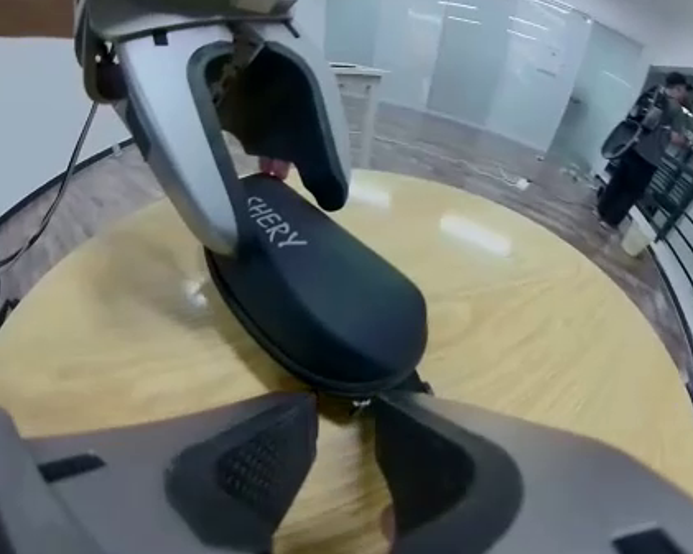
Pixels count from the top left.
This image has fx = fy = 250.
Comparing the surface at (468,158) with the surface at (279,331), the nearer to the camera is the surface at (279,331).
Of the case @ (320,286) and the surface at (499,357), the shallower in depth is the case @ (320,286).
The z-distance from the camera to the surface at (550,281) is 17.7 centimeters.
The photo places the surface at (122,283) at a depth of 14.3 centimeters.
distance from the surface at (412,229) to the case @ (320,286) is roughly 13.8 centimeters
The camera is separated from the surface at (300,137) by 12.3 centimeters.
The surface at (412,229) sits 20.6 centimeters from the camera.
